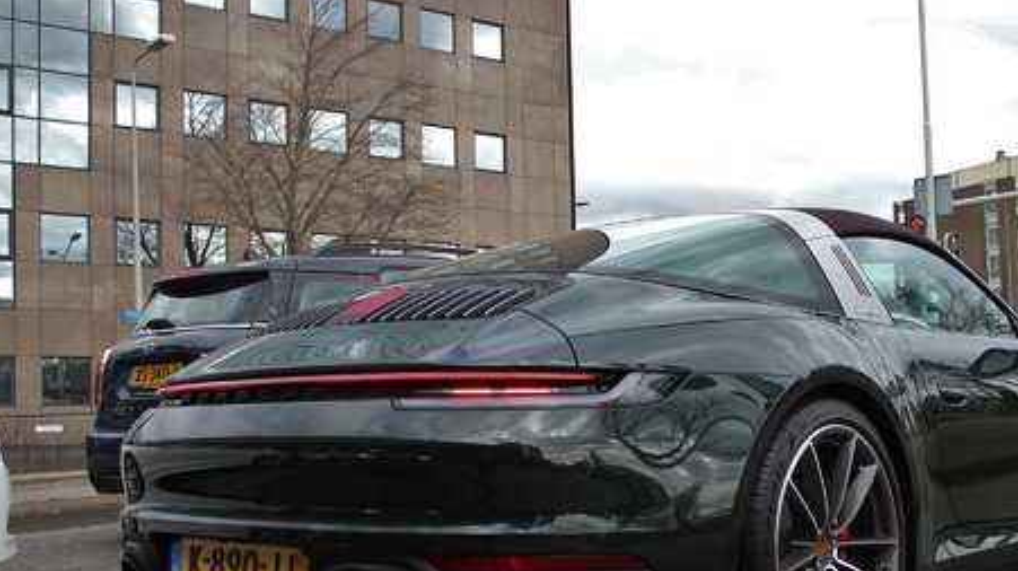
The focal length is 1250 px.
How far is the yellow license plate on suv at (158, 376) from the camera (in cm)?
691.0
